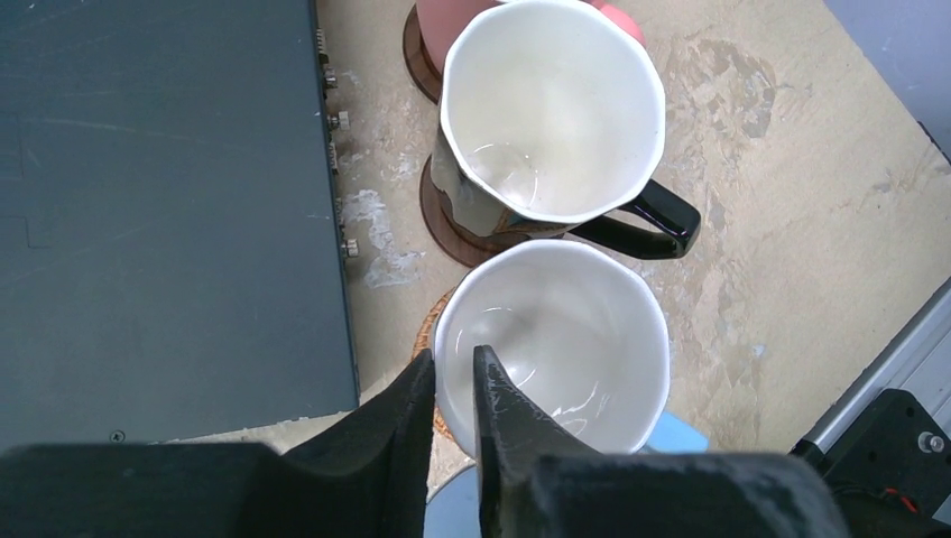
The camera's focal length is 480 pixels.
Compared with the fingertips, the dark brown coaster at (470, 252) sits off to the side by 1 mm to the right.
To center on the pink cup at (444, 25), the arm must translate left.
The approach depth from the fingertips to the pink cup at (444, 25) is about 174 mm.
